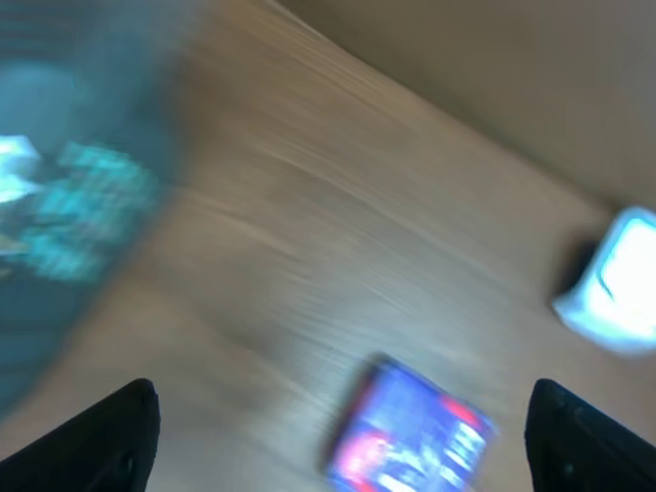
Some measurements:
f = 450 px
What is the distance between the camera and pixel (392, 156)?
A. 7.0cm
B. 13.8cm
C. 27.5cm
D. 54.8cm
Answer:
D
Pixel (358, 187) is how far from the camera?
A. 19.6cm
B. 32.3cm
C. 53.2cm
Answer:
C
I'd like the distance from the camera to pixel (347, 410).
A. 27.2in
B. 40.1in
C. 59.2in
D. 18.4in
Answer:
D
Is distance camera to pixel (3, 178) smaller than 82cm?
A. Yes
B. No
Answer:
A
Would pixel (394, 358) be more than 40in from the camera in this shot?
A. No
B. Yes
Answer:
A
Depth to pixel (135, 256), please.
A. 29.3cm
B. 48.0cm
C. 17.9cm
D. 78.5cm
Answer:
B
